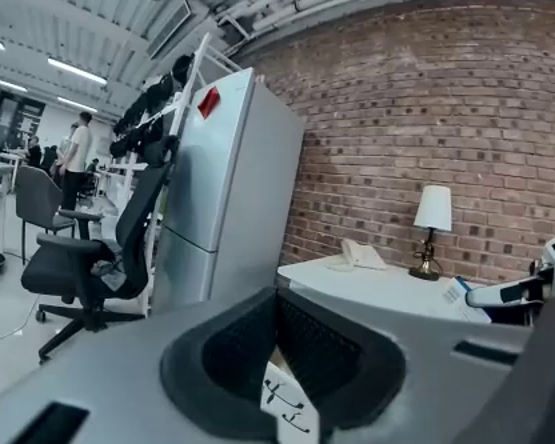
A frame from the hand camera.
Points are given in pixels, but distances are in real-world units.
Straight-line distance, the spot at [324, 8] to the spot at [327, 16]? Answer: ~20.1 cm
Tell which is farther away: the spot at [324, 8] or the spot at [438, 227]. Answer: That would be the spot at [324, 8].
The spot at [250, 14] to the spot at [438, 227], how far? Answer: Close to 203.3 cm.
